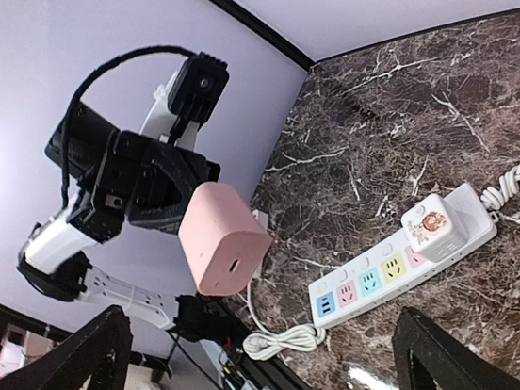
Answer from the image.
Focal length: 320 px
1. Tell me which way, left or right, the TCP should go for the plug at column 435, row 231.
right
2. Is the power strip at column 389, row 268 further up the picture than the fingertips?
yes
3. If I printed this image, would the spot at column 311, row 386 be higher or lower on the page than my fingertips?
lower
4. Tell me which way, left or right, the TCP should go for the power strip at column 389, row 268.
right
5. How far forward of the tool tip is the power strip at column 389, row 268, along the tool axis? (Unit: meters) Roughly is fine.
0.24 meters
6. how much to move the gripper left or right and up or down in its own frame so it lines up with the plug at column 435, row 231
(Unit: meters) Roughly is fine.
right 0.19 meters, down 0.11 meters
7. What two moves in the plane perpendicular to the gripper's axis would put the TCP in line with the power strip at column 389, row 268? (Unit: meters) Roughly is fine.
right 0.17 meters, down 0.21 meters
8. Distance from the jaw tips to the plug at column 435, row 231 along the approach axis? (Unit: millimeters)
190 millimeters
